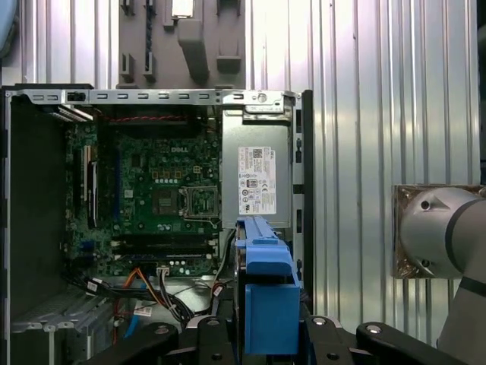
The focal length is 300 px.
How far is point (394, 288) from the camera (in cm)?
51.6
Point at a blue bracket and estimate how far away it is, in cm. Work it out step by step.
Position in the image: (272, 304)
Edge pixels: (245, 287), (299, 283)
Size in the image = √((299 − 245)² + (287 − 283)²) = 54 px
Actual size ≈ 2.1 cm
Depth = focal length × actual size ÷ size in the image = 300 × 2.1 ÷ 54 = 11.7 cm
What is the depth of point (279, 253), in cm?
12.0
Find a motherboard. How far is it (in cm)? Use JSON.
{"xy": [142, 201], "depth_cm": 47.8}
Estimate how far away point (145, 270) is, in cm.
46.1
